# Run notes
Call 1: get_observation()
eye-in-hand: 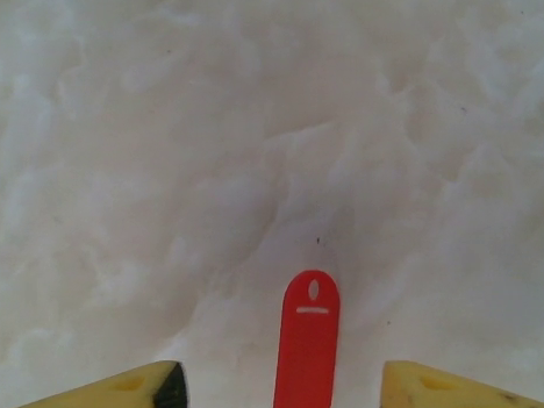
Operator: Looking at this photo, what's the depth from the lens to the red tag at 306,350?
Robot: roughly 135 millimetres
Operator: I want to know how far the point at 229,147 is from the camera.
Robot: roughly 156 millimetres
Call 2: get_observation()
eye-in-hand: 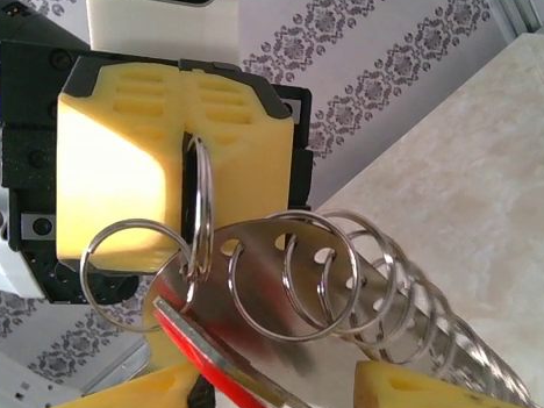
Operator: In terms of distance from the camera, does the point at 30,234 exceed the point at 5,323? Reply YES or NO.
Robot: NO
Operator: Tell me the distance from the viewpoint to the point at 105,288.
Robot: roughly 259 millimetres
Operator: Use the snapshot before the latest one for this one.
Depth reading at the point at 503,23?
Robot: roughly 145 millimetres
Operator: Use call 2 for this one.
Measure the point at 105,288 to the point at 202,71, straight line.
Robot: roughly 171 millimetres
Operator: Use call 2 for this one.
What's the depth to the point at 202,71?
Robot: roughly 132 millimetres
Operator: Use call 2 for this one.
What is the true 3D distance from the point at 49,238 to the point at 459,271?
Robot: roughly 403 millimetres
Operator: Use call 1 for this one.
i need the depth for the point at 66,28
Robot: roughly 173 millimetres
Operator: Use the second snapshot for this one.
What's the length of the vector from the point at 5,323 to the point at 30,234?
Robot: roughly 726 millimetres
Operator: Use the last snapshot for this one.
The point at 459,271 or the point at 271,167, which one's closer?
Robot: the point at 271,167
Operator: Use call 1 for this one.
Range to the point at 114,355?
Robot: roughly 153 millimetres
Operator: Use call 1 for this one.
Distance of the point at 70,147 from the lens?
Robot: roughly 166 millimetres
